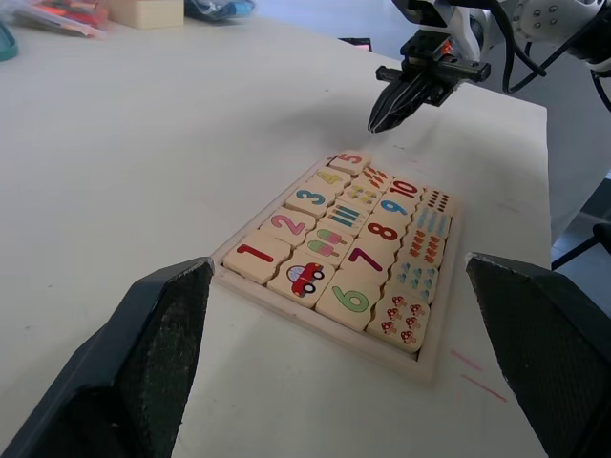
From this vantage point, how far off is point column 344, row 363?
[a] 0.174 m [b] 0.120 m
[a]
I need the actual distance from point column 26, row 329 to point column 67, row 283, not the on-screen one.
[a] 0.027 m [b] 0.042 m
[a]
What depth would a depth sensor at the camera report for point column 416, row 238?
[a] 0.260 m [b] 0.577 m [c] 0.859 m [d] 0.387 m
[a]
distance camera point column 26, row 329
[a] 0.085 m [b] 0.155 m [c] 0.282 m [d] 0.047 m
[b]
